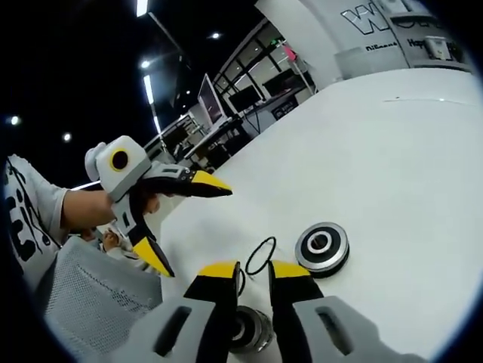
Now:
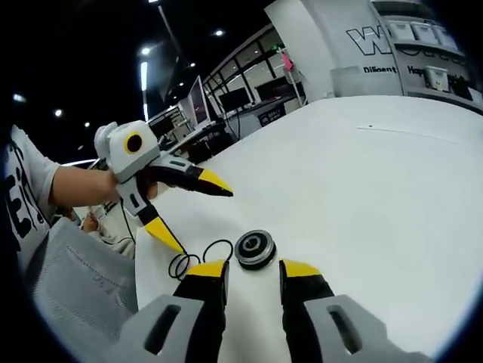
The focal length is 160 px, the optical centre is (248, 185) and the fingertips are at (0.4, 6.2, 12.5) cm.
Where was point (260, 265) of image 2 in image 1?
[335, 270]
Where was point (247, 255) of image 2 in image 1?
[316, 260]
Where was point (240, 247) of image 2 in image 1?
[303, 250]
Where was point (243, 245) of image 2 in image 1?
[307, 245]
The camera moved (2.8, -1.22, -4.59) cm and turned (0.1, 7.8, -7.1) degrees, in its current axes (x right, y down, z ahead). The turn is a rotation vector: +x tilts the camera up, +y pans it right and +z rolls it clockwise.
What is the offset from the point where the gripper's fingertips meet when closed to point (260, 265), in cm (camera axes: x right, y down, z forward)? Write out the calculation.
In image 1: (335, 270)
Lens distortion: too large to triangulate
Depth ≈ 14.4 cm
Right of the camera ≈ 1.2 cm
Down from the camera ≈ 7.8 cm
Offset = (right, down, depth) − fingertips = (1.2, 7.8, 14.4) − (0.4, 6.2, 12.5) = (0.8, 1.6, 1.9) cm
Between the fingers? no
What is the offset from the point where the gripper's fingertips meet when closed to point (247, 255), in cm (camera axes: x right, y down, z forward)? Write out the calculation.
In image 1: (316, 260)
Lens distortion: too large to triangulate
Depth ≈ 14.6 cm
Right of the camera ≈ -0.1 cm
Down from the camera ≈ 6.8 cm
Offset = (right, down, depth) − fingertips = (-0.1, 6.8, 14.6) − (0.4, 6.2, 12.5) = (-0.5, 0.6, 2.1) cm
Between the fingers? no
